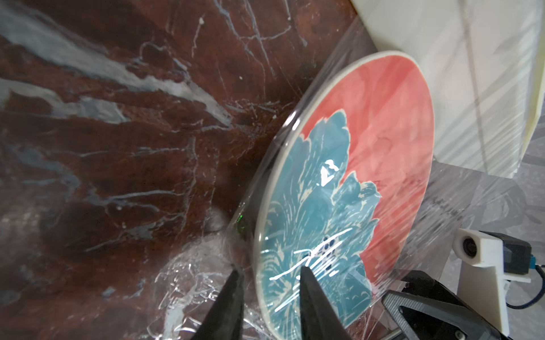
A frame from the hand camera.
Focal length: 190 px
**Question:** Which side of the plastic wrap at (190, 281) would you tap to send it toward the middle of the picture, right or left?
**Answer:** Left.

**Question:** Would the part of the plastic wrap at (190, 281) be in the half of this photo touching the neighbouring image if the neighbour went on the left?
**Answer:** Yes.

